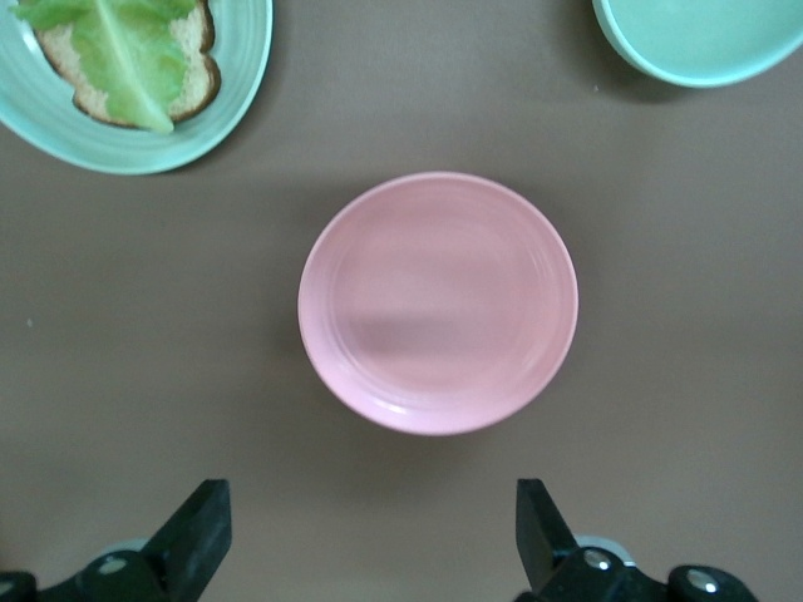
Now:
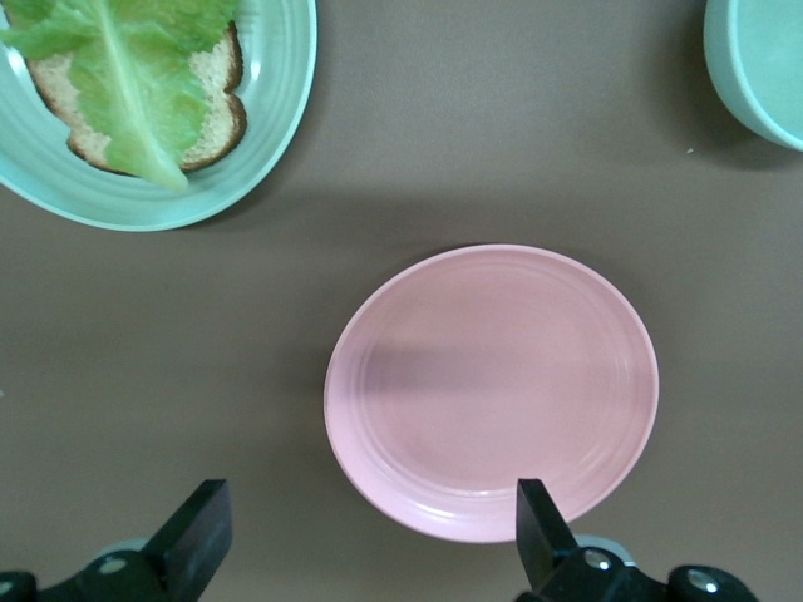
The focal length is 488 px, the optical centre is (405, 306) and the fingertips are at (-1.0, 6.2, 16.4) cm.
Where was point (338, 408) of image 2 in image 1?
[312, 326]
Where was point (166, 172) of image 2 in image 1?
[155, 117]
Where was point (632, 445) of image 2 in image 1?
[561, 344]
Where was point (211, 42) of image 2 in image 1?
[186, 10]
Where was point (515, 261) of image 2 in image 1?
[452, 189]
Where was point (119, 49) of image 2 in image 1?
[111, 18]
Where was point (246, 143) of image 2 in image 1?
[221, 97]
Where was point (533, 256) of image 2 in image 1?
[466, 182]
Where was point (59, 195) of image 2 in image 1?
[68, 145]
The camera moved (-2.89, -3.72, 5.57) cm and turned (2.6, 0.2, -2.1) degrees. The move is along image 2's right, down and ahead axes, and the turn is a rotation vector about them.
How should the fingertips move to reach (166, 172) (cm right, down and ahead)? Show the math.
Same point in image 1: (155, 117)
Lens distortion: small
Without the rotation = (155, 117) rotated by (-2.6, -0.2, 2.1) degrees = (164, 133)
Shift in y = 133 - 172 = -39 px
Pixels from centre = 133 - 306 = -173 px
Depth = (focal length * move down - pixels from centre * move ahead) / shift = (488 * (-3.72) - (-173) * 5.57) / (-39) = (-1815.36 - (-963.61)) / (-39) = -851.75 / (-39) = 21.8 cm
Right of the camera = (x - centre x) * depth / focal length = (166 - 405) * 21.8 / 488 = -10.7 cm
Down from the camera = (y - centre y) * depth / focal length = (172 - 306) * 21.8 / 488 = -6.0 cm
From the fingertips = (right, down, depth) - fingertips = (-10.7, -6.0, 21.8) - (-1.0, 6.2, 16.4) = (-9.7, -12.2, 5.4) cm
Is that point where the fingertips would close? no
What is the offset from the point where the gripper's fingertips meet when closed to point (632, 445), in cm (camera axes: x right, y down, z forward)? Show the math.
Same point in image 1: (561, 344)
Lens distortion: small
Without the rotation = (561, 344) rotated by (-2.6, -0.2, 2.1) degrees = (558, 372)
Shift in x = 558 - 632 = -74 px
Pixels from centre = 558 - 405 = 153 px
Depth = (focal length * move right - pixels from centre * move ahead) / shift = (488 * (-2.89) - 153 * 5.57) / (-74) = (-1410.32 - 852.21) / (-74) = -2262.53 / (-74) = 30.6 cm
Right of the camera: about 14.4 cm
Down from the camera: about 8.8 cm
From the fingertips = (right, down, depth) - fingertips = (14.4, 8.8, 30.6) - (-1.0, 6.2, 16.4) = (15.4, 2.6, 14.2) cm
Is that point where the fingertips would close? no
